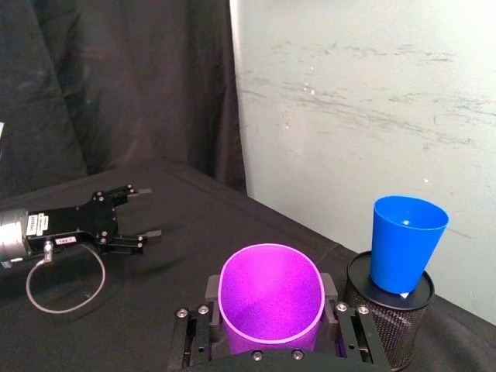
How long is the blue cup at (408, 239)?
(A) 0.095 m
(B) 0.283 m
(C) 0.164 m
(D) 0.055 m
A

please estimate depth for the blue cup at (408, 239)
(A) 0.129 m
(B) 0.261 m
B

From the purple cup at (271, 287), how far is the blue cup at (408, 239)?
(A) 0.104 m
(B) 0.155 m
(C) 0.231 m
B

What's the camera depth reading for the purple cup at (271, 287)?
(A) 0.095 m
(B) 0.170 m
(C) 0.029 m
(D) 0.053 m
B

